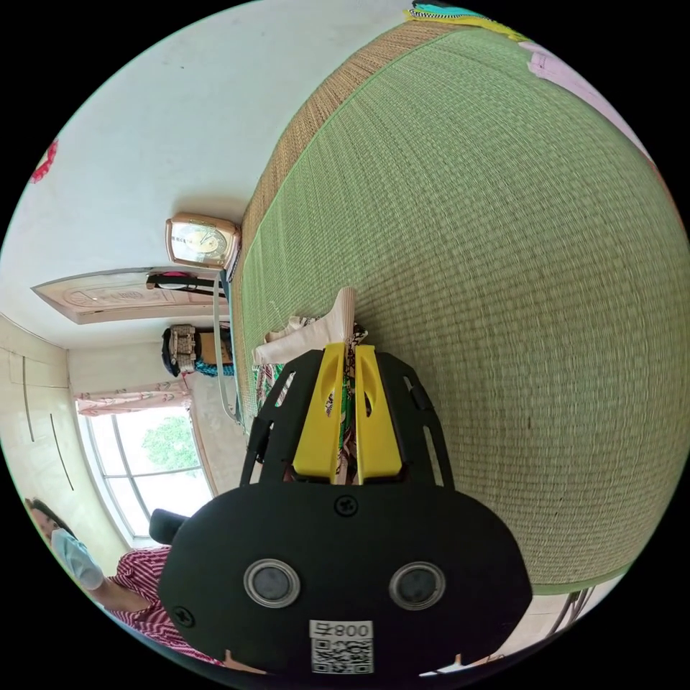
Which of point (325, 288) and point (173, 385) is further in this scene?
point (173, 385)

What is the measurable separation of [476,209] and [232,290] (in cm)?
130.6

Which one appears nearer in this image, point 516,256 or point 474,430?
point 516,256

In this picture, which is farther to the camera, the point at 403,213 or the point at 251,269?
the point at 251,269

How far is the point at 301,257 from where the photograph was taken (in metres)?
0.390

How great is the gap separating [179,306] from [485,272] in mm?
2734

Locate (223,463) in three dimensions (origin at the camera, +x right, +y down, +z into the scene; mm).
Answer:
(-2240, 2004, 2919)

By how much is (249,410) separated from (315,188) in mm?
984

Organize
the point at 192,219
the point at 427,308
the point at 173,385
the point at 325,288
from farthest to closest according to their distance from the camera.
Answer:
the point at 173,385 → the point at 192,219 → the point at 325,288 → the point at 427,308

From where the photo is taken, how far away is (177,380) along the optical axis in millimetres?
2561

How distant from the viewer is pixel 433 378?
0.618ft

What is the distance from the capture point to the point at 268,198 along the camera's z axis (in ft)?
1.814

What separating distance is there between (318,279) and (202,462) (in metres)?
3.993

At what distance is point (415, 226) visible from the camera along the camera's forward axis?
18.8 centimetres

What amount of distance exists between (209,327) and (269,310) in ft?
8.536

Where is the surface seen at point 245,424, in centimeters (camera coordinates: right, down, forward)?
(-60.7, 42.9, 106.2)

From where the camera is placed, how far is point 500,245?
12.6cm

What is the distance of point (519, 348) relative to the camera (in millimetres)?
125

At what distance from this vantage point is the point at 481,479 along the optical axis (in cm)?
14.4

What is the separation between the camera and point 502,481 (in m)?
0.128

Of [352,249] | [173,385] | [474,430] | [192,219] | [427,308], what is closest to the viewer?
[474,430]

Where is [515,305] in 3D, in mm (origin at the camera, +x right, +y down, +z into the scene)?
(130, -36, 125)

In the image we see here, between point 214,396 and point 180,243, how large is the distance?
2.917 meters
